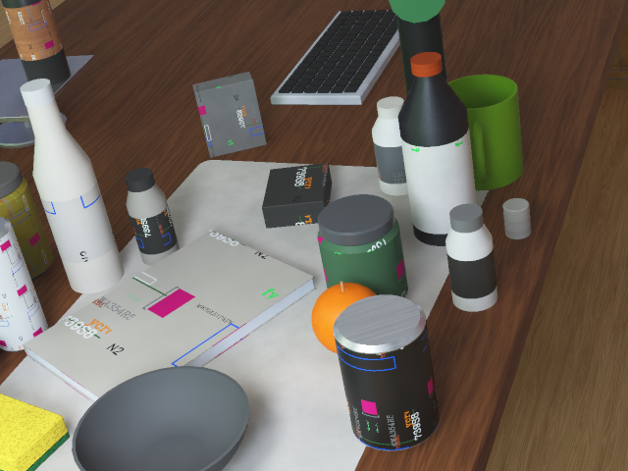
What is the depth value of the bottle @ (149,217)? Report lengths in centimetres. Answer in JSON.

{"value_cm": 117}

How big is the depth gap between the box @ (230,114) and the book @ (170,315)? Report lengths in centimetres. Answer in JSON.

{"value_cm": 29}

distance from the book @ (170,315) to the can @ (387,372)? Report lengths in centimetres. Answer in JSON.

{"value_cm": 31}

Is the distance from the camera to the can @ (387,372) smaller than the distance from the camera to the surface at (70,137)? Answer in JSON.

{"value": true}

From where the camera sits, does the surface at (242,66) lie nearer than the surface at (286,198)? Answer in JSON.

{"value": false}

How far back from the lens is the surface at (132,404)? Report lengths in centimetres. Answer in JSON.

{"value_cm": 97}

